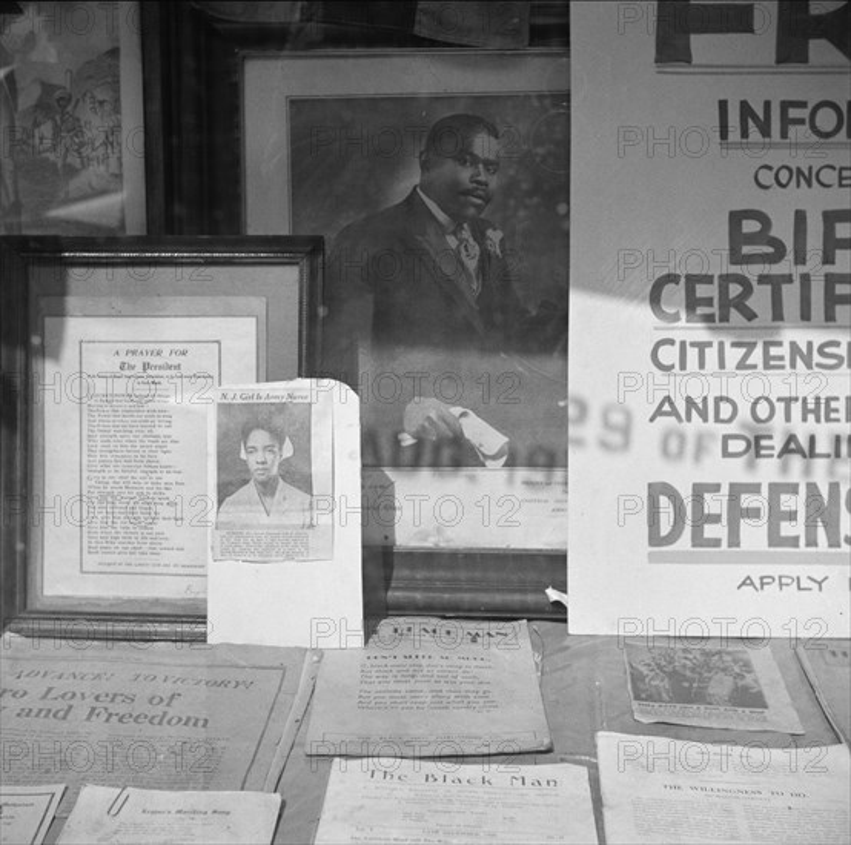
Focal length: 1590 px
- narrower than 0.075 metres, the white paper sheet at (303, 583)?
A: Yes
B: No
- B
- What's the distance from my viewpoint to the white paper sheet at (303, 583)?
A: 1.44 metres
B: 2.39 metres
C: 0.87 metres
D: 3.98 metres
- A
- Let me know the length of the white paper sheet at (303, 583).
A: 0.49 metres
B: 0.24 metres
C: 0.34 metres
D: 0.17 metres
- B
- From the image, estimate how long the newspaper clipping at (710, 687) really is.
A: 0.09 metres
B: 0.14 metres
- B
